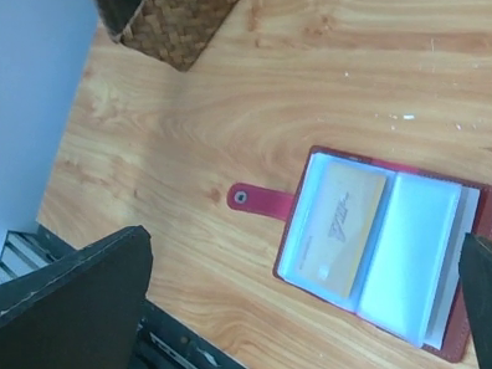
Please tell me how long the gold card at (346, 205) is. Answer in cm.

8.4 centimeters

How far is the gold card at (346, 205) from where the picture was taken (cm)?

36.7 centimeters

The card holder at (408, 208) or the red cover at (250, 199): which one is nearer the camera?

The card holder

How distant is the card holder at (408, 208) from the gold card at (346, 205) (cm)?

5.1 centimeters

